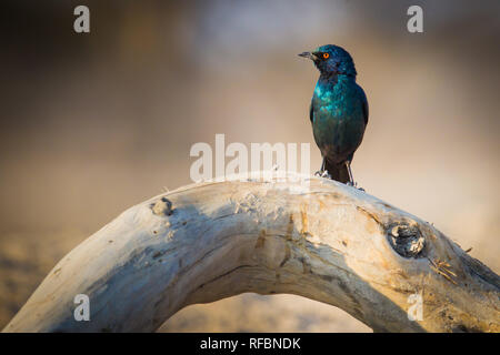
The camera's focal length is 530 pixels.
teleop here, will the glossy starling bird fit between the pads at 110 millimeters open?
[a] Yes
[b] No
a
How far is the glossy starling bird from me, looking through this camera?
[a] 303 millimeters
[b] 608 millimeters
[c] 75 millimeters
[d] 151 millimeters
b
